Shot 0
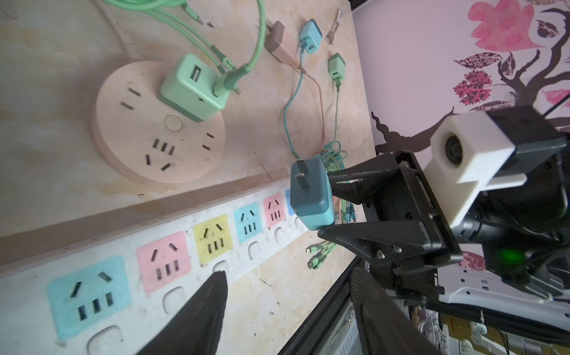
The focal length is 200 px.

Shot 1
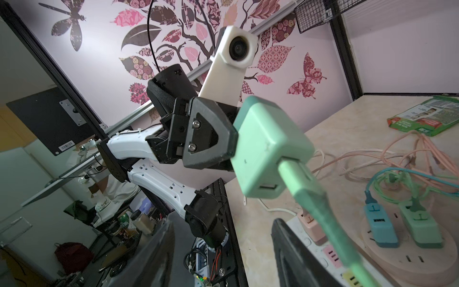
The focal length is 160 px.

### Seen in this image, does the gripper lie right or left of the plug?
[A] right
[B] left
[B] left

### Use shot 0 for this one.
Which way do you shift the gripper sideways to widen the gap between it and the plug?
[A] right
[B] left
[A] right

